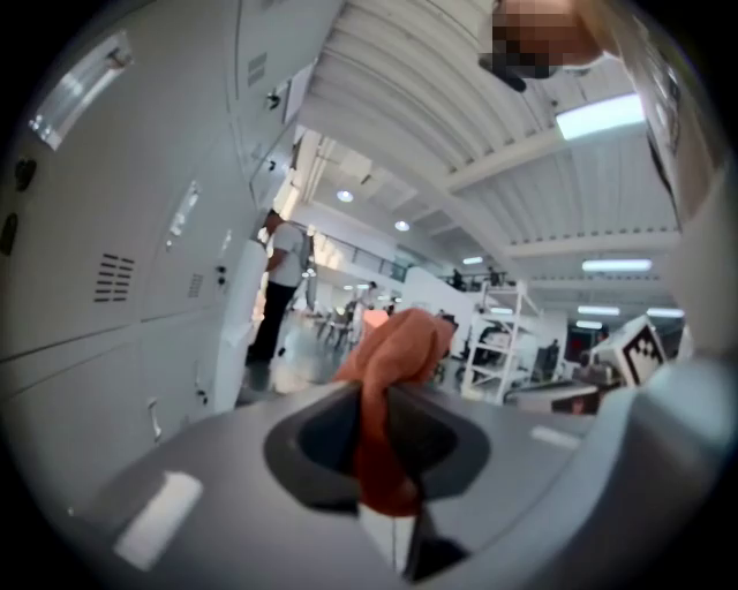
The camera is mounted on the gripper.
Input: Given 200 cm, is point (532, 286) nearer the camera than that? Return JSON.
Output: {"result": false}
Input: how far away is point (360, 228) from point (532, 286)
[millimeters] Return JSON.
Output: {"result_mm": 5819}
